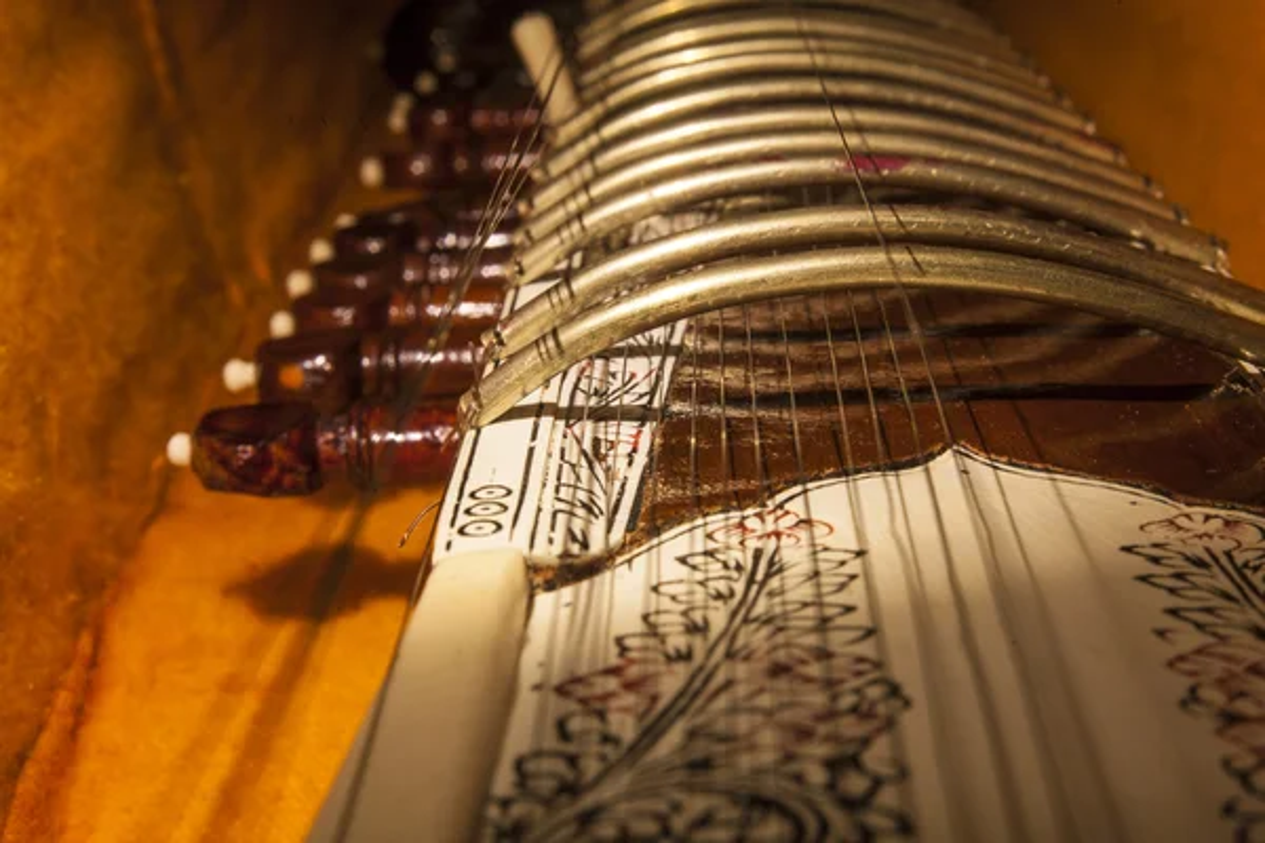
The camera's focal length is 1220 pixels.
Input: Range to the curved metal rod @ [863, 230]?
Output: 13.6 centimetres
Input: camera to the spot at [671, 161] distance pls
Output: 16.6 centimetres
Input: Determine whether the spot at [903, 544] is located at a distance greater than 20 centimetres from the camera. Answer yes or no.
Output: No
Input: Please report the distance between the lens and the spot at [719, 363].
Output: 15.4 centimetres
